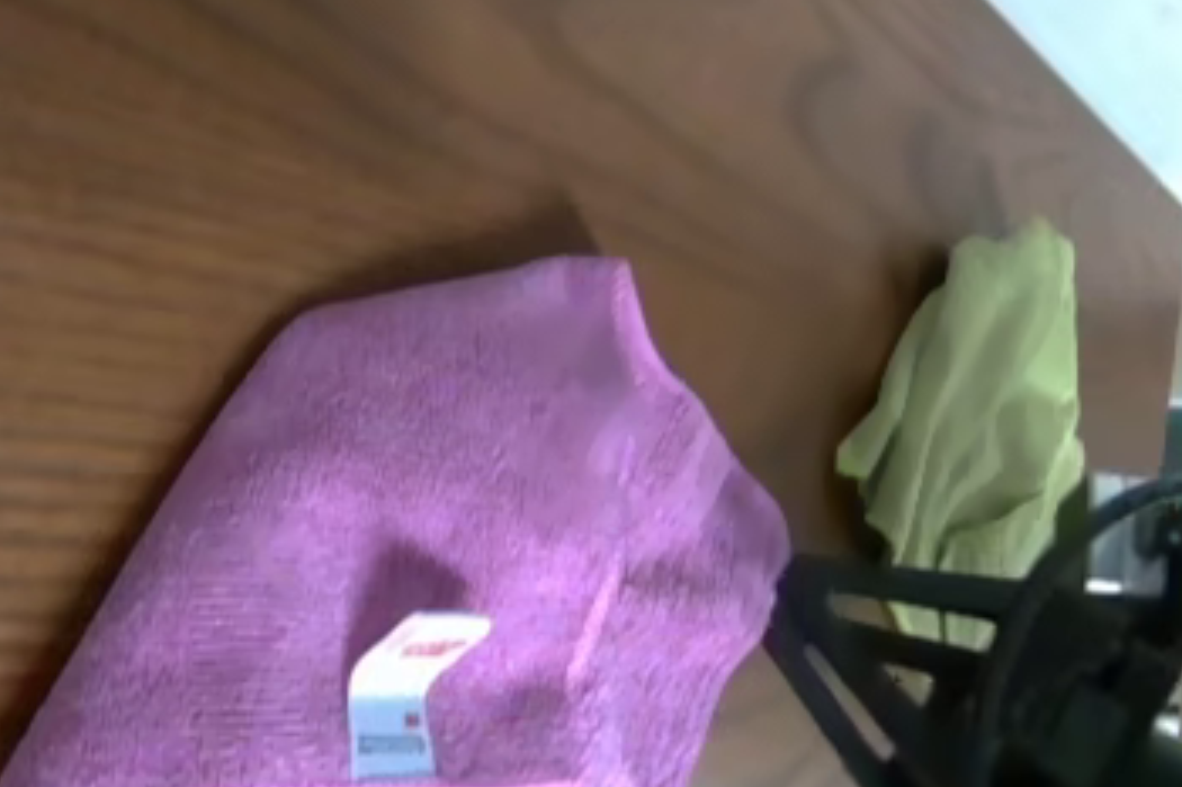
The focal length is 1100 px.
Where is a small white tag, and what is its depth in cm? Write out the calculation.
Pixel: (400, 667)
Endpoints: (372, 777), (434, 613)
Size in pixels = √((434 - 372)² + (777 - 613)²) = 175 px
Physical size ≈ 3.2 cm
Depth = focal length × physical size / size in pixels = 1100 × 3.2 / 175 = 20.1 cm
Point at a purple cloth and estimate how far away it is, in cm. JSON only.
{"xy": [460, 461], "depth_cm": 21.7}
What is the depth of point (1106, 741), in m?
0.271
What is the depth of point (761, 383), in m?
0.372
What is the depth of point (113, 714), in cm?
18.4
